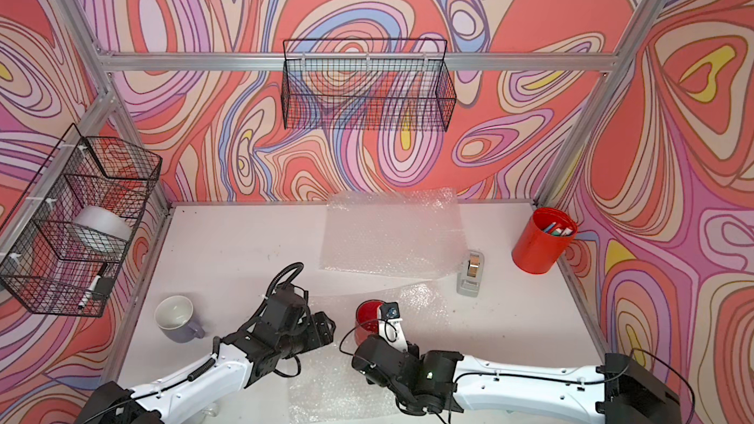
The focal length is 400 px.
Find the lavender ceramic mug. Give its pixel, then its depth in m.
(174, 315), 0.979 m
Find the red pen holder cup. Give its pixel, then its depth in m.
(540, 247), 0.988 m
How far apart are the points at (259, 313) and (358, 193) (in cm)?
63.8
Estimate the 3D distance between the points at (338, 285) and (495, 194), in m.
0.603
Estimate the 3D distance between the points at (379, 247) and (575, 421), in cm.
69.7
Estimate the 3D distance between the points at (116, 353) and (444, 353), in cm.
79.6
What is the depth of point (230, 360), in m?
0.573
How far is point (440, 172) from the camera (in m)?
1.186
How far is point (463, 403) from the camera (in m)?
0.539
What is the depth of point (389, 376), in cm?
61.2
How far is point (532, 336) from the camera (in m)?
0.946
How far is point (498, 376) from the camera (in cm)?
51.7
